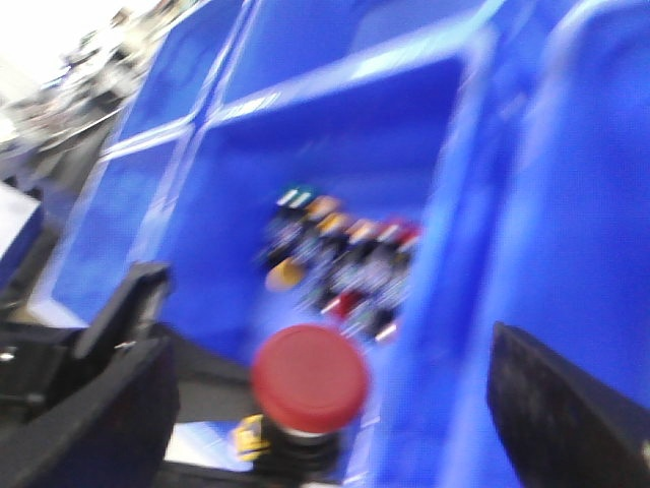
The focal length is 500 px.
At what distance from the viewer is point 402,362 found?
0.851 feet

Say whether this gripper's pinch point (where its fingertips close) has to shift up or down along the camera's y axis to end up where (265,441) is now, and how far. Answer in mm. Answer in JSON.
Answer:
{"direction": "down", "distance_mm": 40}

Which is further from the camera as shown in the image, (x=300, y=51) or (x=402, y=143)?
(x=300, y=51)

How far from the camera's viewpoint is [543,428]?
0.09 meters

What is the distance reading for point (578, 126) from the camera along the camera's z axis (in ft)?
0.79

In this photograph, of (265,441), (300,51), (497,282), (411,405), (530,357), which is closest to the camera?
(530,357)

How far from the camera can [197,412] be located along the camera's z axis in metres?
0.20

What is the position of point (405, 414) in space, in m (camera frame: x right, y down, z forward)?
(0.040, 0.093, 0.258)

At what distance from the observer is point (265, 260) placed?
26.46 inches

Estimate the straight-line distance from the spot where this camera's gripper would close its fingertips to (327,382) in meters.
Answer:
0.04

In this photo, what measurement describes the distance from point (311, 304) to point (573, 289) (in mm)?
351

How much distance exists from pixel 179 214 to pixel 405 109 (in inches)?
12.13

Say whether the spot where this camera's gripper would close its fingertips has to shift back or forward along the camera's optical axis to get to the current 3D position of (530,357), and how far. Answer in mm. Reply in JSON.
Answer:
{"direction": "back", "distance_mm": 21}

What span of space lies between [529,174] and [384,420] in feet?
0.46

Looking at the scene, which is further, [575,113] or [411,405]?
[411,405]

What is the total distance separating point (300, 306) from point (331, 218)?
0.11 meters

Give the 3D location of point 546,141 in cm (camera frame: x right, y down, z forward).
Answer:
(9.7, -4.1, 22.4)

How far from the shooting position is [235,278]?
0.64 meters

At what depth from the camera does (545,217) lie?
235 millimetres

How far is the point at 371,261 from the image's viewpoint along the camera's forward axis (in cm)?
52.0

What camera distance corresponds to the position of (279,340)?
0.523 ft

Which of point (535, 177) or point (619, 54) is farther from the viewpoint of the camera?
point (619, 54)

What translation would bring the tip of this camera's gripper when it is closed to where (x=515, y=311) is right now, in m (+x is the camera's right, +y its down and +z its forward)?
(0.083, 0.003, 0.107)

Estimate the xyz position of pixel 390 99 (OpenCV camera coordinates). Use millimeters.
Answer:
(52, -114, 422)

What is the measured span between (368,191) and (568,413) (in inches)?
20.03

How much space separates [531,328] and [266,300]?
17.67 inches

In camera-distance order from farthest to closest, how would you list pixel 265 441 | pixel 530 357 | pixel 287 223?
pixel 287 223 → pixel 265 441 → pixel 530 357
